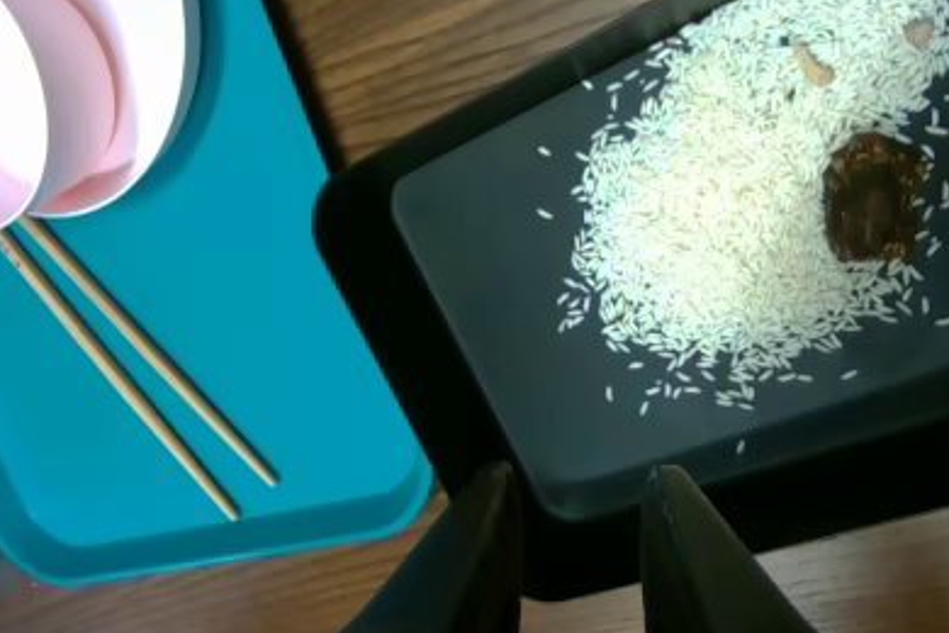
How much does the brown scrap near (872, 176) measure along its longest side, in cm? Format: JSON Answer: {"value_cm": 4.3}
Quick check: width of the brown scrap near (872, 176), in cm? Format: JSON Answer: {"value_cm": 2.7}
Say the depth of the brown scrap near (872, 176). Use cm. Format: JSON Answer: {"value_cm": 26.3}
